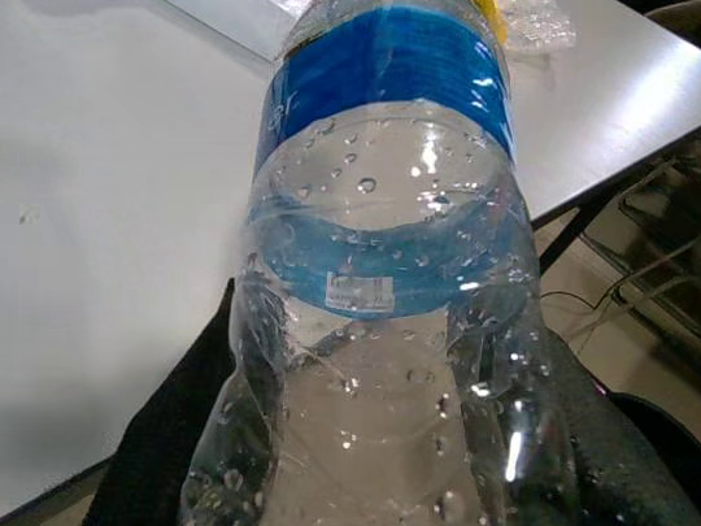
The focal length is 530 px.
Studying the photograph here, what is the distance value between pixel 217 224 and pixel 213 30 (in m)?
0.16

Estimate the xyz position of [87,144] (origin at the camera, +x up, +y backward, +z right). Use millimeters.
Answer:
(47, -205, -105)

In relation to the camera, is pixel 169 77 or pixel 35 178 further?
pixel 169 77

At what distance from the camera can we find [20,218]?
0.563ft

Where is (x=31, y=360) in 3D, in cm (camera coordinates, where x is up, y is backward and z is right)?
(-2.7, -14.3, -8.9)

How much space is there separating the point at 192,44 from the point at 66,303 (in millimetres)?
184

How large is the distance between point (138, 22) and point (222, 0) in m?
0.05

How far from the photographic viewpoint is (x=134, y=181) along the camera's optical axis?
201 millimetres

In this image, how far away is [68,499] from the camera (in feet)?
0.42

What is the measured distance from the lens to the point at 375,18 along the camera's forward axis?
0.09m

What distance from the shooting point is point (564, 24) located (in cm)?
45.9

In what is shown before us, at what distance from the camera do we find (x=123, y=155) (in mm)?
208

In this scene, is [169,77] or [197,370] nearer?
[197,370]

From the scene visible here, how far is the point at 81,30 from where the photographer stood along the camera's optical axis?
25.7cm

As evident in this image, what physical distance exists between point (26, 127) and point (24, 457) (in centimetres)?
13.3

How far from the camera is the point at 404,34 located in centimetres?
8.5

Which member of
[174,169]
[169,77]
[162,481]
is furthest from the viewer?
[169,77]

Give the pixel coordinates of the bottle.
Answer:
(390, 214)
